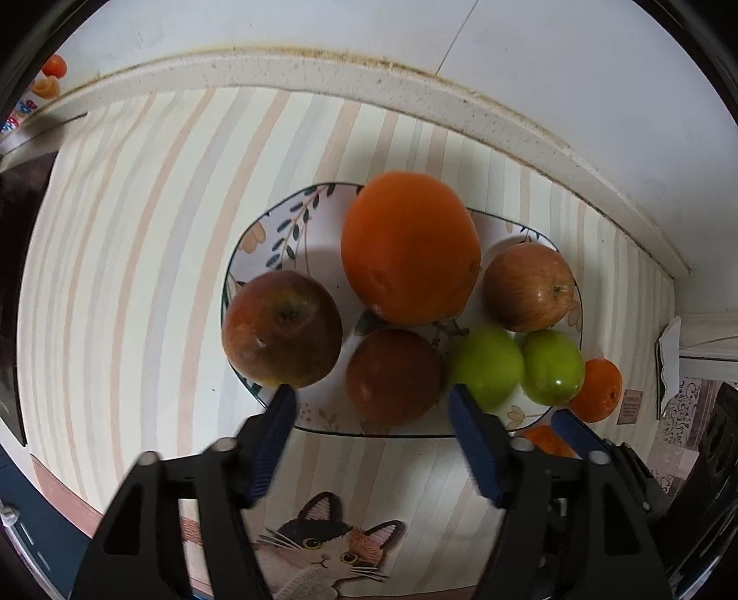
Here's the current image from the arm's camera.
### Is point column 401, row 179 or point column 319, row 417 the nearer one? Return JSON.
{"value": "point column 401, row 179"}

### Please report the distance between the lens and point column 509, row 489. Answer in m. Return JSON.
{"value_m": 0.061}

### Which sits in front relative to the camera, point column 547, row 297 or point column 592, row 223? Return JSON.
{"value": "point column 547, row 297"}

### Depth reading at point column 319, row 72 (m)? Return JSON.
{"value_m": 0.168}

